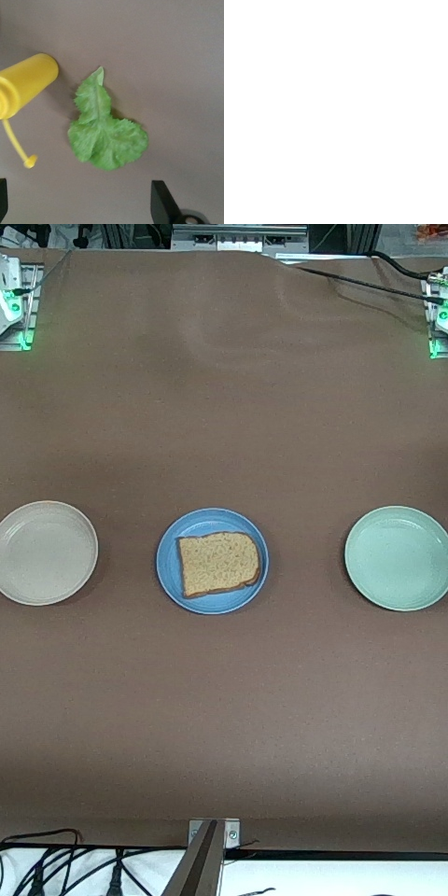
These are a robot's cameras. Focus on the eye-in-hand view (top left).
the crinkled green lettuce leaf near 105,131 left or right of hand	right
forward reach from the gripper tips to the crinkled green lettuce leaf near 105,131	21.1 centimetres
